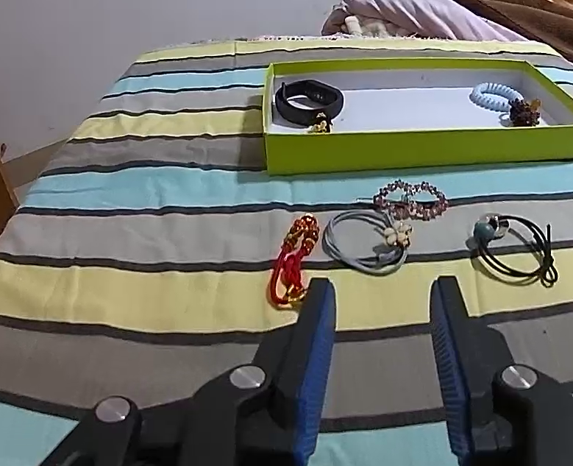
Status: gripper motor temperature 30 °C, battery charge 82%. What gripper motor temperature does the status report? 30 °C
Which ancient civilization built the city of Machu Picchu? The Inca
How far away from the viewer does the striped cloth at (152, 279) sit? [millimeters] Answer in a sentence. In this image, the depth of the striped cloth at (152, 279) is roughly 261 millimeters.
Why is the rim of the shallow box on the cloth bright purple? The box's rim isn't purple; it is lime green.
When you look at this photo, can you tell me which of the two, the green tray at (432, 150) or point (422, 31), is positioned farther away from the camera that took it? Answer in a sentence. As for the green tray at (432, 150) and point (422, 31), the farther away is point (422, 31).
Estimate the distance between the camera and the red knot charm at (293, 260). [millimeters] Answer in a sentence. The camera sees the red knot charm at (293, 260) at a depth of 260 millimeters.
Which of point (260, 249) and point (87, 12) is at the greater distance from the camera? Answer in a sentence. For point (260, 249) versus point (87, 12), the deeper object is point (87, 12).
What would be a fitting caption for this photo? A gripper reaches toward bracelets and hair ties laid out on a striped cloth near a green box.
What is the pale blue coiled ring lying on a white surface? It looks like a spiral hair tie.
